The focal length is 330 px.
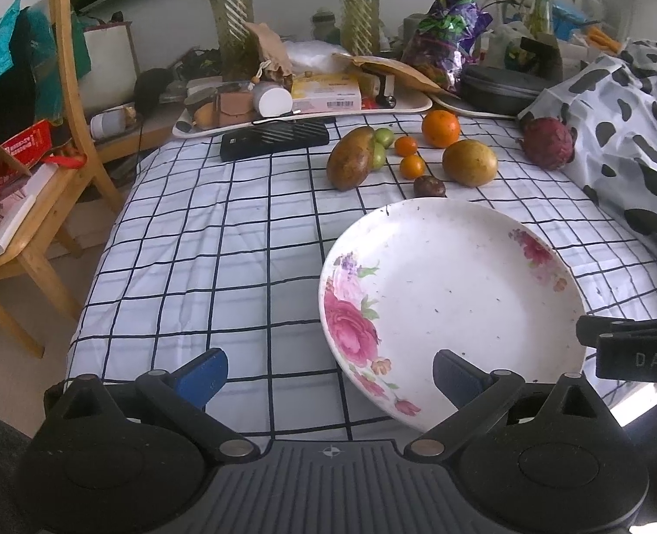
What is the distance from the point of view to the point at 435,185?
31.2cm

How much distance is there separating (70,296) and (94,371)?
496 millimetres

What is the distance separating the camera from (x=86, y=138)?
612mm

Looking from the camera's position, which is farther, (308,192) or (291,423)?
(308,192)

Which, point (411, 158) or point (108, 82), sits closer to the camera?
point (411, 158)

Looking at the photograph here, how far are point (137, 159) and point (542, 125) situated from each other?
37.48 inches

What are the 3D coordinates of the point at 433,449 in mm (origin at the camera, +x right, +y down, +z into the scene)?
(23, 40, 60)

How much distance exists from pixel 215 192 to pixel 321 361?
9.37 inches

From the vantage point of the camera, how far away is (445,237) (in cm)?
27.3

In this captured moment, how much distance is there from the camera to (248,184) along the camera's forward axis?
0.357 meters

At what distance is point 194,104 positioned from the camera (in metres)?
0.461

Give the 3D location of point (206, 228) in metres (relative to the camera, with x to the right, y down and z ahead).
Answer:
(-0.123, -0.040, 0.309)

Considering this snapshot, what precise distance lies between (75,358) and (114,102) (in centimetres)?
86.1

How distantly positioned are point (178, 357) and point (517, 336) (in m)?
0.255

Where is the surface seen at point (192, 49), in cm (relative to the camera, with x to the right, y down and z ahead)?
(-44.0, -70.9, 80.6)

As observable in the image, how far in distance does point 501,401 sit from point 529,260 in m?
0.209

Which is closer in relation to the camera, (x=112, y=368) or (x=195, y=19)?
(x=112, y=368)

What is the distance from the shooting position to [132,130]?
73.2 cm

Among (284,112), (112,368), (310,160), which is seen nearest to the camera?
(112,368)

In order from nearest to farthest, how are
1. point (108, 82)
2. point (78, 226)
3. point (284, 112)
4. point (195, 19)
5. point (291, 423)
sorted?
point (291, 423), point (284, 112), point (108, 82), point (195, 19), point (78, 226)

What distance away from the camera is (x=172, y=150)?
42.7 cm

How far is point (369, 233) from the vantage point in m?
0.259

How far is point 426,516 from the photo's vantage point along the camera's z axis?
0.037 meters
